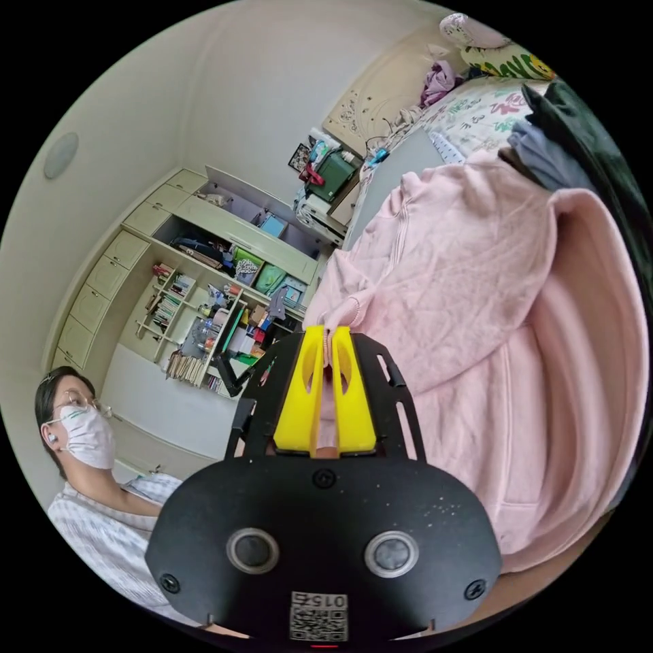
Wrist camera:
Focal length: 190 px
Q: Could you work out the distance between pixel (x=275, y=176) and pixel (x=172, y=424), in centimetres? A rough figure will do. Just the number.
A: 385
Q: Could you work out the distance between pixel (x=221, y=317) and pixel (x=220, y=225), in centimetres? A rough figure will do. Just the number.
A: 137
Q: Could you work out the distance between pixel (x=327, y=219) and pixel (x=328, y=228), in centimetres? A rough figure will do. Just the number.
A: 16
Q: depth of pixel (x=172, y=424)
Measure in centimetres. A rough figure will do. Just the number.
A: 204
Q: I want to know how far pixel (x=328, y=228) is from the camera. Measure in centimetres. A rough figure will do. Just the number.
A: 225
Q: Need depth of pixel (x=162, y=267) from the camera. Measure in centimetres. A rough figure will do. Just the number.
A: 218
